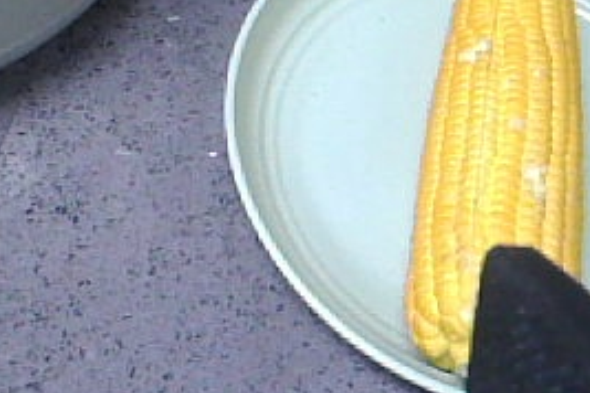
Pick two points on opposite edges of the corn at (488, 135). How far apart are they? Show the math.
Real size ≈ 4.9 cm
Edges: (427, 128), (581, 146)
Size in the image = sqrt((581 - 427)^2 + (146 - 128)^2) = 155 px
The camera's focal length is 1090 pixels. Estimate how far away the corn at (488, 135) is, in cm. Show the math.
Depth = focal length * real size / size in the image = 1090 * 4.9 / 155 = 34.5 cm
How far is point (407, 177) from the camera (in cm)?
38.7
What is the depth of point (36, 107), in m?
0.400
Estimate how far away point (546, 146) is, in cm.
34.7
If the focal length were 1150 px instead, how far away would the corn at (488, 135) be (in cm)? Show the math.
Depth = focal length * real size / size in the image = 1150 * 4.9 / 155 = 36.4 cm
